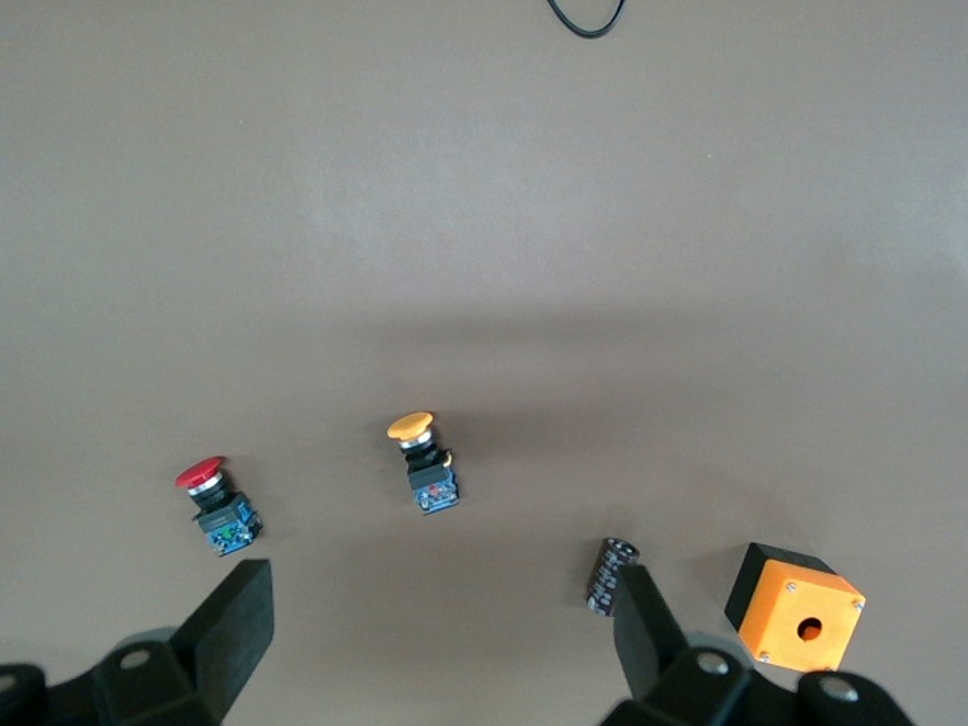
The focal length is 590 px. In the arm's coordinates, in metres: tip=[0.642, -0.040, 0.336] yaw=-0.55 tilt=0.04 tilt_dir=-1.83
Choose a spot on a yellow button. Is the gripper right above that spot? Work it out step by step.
Yellow button: at (412, 427)
Going straight down, the gripper lands at: (466, 376)
Error right in the picture ≈ -0.045 m
Error up in the picture ≈ -0.037 m
Picture right, in the arm's axes = (cos(yaw), sin(yaw)) = (cos(-0.55), sin(-0.55)) = (0.853, -0.523)
Picture up, in the arm's axes = (-sin(yaw), cos(yaw)) = (0.523, 0.853)
Move = error right * picture right + error up * picture up = -0.045 * (0.853, -0.523) + (-0.037) * (0.523, 0.853) = (-0.058, -0.008) m
Goal = tip + move = (0.642, -0.040) + (-0.058, -0.008) = (0.584, -0.048) m
Length of the move = sqrt((-0.058)^2 + (-0.008)^2) = 0.059 m
Lined up (within 0.02 m)? 0.059 >= 0.02, so no
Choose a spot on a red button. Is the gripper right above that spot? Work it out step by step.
Red button: at (197, 475)
Going straight down, the gripper lands at: (466, 376)
Error right in the picture ≈ -0.223 m
Error up in the picture ≈ -0.076 m
Picture right, in the arm's axes = (cos(yaw), sin(yaw)) = (cos(-0.55), sin(-0.55)) = (0.853, -0.523)
Picture up, in the arm's axes = (-sin(yaw), cos(yaw)) = (0.523, 0.853)
Move = error right * picture right + error up * picture up = -0.223 * (0.853, -0.523) + (-0.076) * (0.523, 0.853) = (-0.230, 0.052) m
Goal = tip + move = (0.642, -0.040) + (-0.230, 0.052) = (0.412, 0.012) m
Length of the move = sqrt((-0.230)^2 + 0.052^2) = 0.236 m
Lined up (within 0.02 m)? 0.236 >= 0.02, so no
